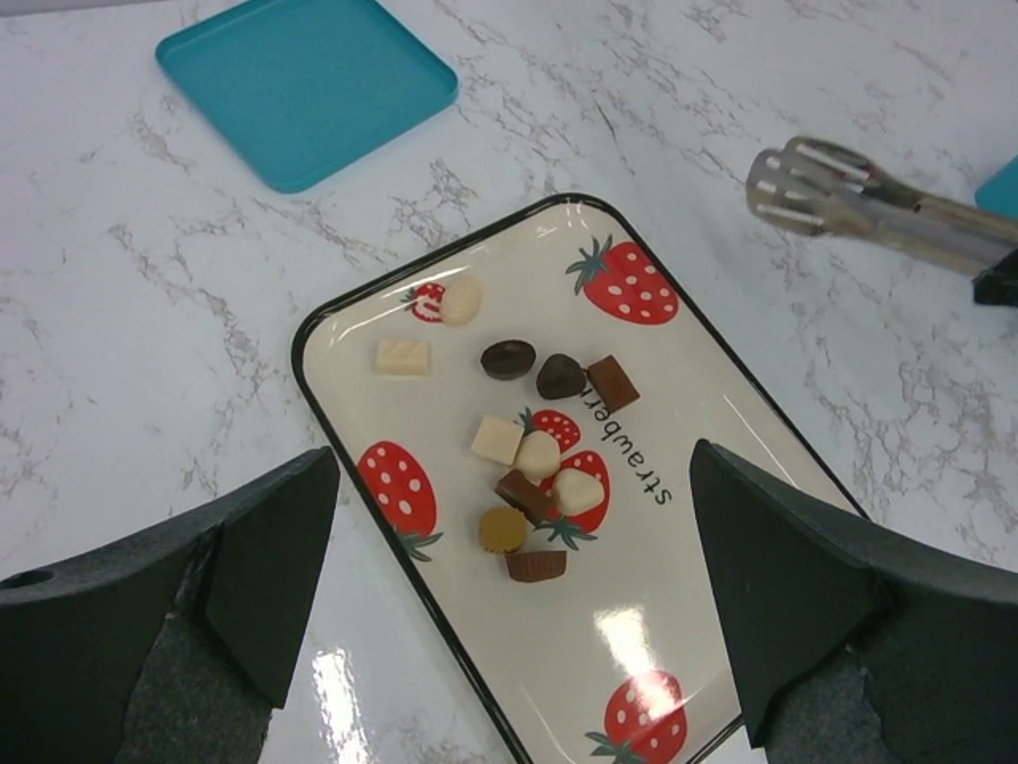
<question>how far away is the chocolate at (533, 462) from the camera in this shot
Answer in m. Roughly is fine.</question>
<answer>around 0.39 m</answer>
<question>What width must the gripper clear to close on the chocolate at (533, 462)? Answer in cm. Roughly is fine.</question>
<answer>around 3 cm</answer>
